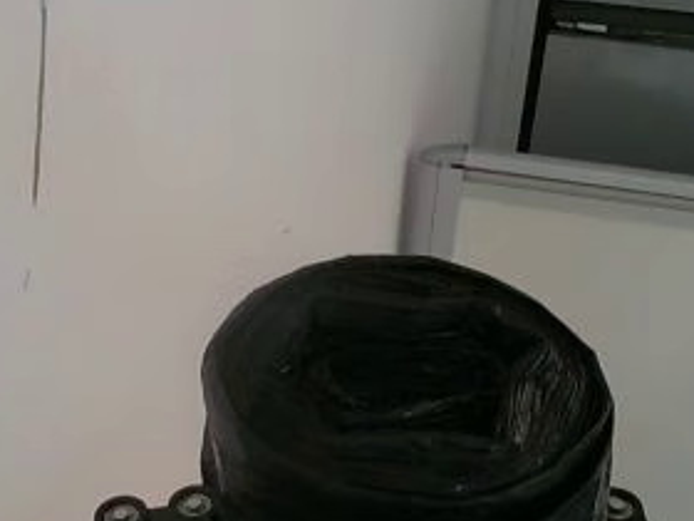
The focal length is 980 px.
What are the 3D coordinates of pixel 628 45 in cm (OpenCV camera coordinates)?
(32.2, -24.3, 114.1)

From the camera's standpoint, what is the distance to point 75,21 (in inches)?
12.26

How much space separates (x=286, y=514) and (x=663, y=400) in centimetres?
81.5

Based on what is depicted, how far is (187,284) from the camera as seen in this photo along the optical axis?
1.485ft

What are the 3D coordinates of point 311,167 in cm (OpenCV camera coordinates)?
(-2.2, -5.5, 59.8)

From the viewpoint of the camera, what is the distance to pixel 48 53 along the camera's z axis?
30.1cm

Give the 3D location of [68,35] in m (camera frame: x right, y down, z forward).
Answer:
(-0.087, -0.070, 0.309)

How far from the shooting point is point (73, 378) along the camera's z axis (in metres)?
0.368

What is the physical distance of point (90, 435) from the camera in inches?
15.46

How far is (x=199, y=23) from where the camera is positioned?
1.310 feet

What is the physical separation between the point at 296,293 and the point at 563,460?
4.8 cm

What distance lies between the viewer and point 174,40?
0.381m

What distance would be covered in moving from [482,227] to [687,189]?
0.176 m

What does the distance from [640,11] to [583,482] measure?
1086 mm

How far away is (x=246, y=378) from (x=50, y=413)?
0.244 metres

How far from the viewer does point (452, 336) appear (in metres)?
0.147

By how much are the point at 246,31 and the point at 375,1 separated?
0.205 metres

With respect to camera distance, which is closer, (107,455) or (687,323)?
(107,455)

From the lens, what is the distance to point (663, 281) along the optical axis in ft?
2.810
